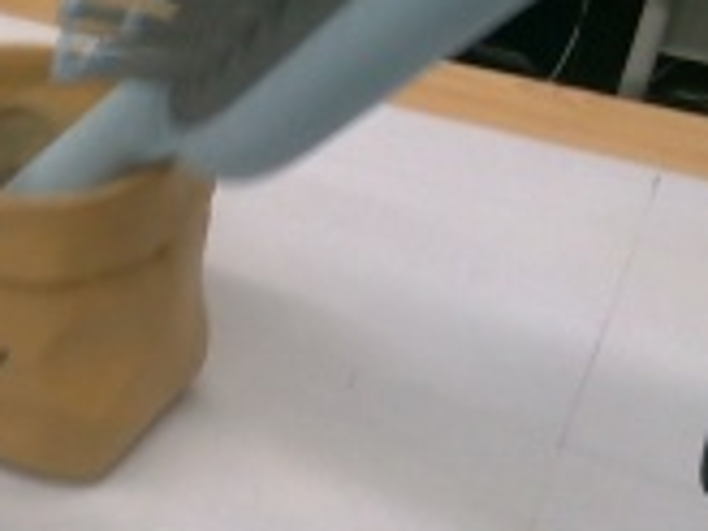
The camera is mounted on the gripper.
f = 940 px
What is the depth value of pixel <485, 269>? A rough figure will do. It's 30 cm away.
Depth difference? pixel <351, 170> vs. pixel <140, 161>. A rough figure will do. 16 cm farther.
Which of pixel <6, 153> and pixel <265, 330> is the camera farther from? Pixel <265, 330> is the more distant one.
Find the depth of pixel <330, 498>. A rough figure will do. Looks like 22 cm.
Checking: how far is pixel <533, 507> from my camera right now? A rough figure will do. Somewhere near 22 cm.
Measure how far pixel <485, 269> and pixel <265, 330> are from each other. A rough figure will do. I'd say 7 cm.
